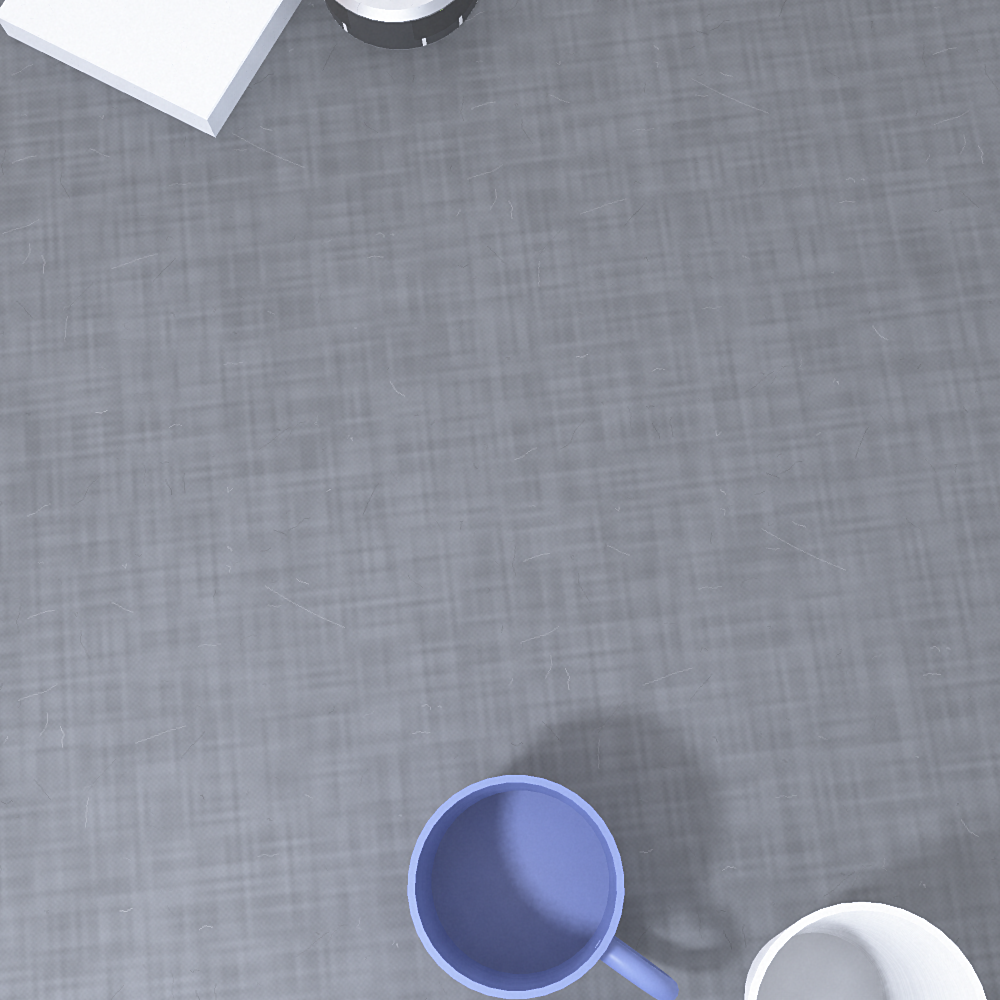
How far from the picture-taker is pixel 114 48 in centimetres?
75.1

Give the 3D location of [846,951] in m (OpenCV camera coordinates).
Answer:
(0.154, 0.200, 0.653)

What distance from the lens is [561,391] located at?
2.368ft

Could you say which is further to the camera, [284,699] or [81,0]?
[81,0]

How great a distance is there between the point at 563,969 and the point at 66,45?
0.514m

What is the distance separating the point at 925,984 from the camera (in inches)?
23.44

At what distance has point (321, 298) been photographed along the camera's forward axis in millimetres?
737

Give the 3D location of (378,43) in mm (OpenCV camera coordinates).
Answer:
(-63, -235, 759)

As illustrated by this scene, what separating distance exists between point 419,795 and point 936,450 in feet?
0.971

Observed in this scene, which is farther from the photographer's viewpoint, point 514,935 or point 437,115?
point 437,115

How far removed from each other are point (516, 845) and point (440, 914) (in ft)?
0.150

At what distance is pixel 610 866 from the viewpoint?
630mm

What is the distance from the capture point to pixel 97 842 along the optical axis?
67.9cm

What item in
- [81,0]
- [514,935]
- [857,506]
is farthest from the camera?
[81,0]

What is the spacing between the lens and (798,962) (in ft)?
2.140

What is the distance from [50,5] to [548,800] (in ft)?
1.557

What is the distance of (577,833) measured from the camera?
66.9cm

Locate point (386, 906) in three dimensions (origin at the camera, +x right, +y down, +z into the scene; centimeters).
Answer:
(-5.2, 18.4, 66.8)

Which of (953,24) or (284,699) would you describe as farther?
(953,24)

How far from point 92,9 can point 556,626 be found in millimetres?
396

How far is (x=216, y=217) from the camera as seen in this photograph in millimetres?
749

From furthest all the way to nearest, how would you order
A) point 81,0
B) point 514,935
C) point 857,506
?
point 81,0 → point 857,506 → point 514,935

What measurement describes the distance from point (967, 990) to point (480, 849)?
21.9 centimetres
